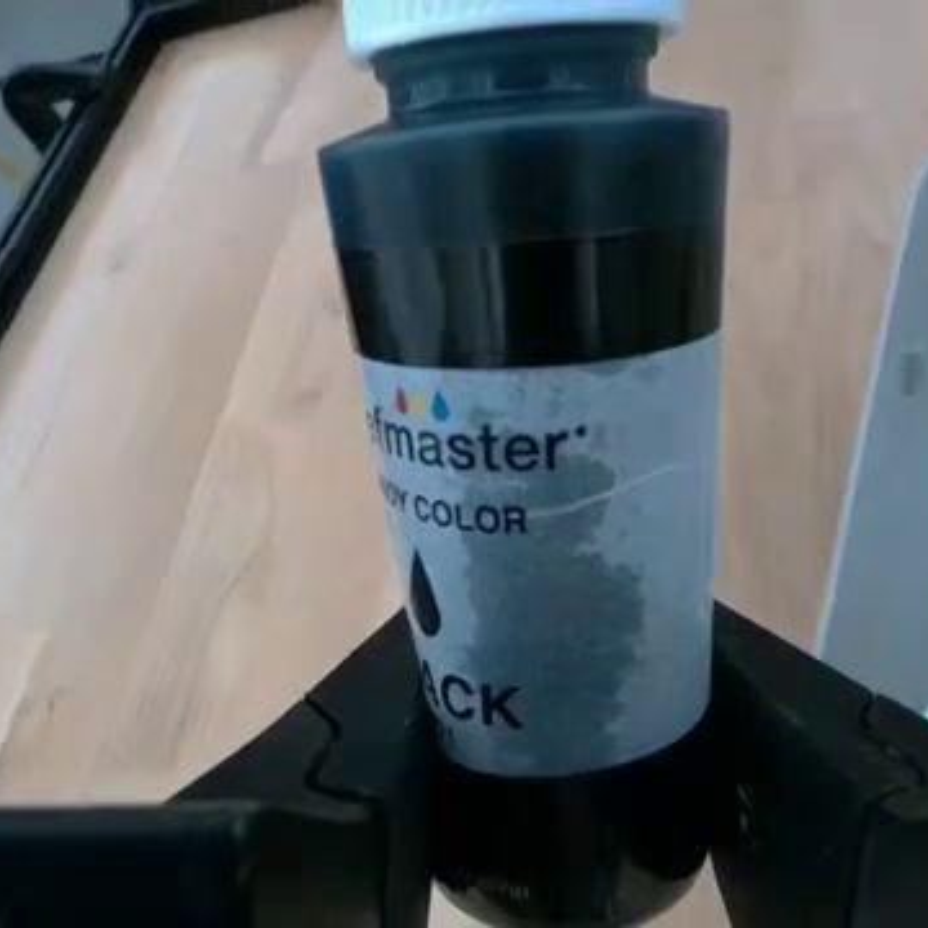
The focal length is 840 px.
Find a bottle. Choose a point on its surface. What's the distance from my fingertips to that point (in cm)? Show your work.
Where the fingertips would meet: pixel (551, 618), depth ≈ 11.0 cm
Bottle: pixel (527, 197), depth ≈ 5.8 cm
Forward = object depth − fingertip depth = 5.8 − 11.0 = -5.2 cm
Right of the fingertips ≈ -0.6 cm
Down from the fingertips ≈ -3.8 cm
Distance = √(forward² + right² + down²) = √((-5.2)² + (-0.6)² + (-3.8)²) = 6.5 cm
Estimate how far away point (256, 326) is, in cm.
37.7
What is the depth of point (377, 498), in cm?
30.5
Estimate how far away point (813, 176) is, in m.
0.32
